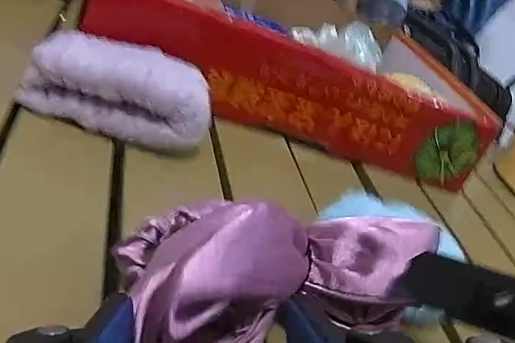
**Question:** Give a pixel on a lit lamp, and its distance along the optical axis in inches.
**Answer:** not in frame

**Question:** is the folded lilac towel at column 115, row 90 thinner than 0.82 inches across
**Answer:** no

**Question:** How far is the purple satin cloth at column 217, row 280 from me, looking through this camera (inches)? No need to be exact. Leave out the unit.
**Answer:** 6

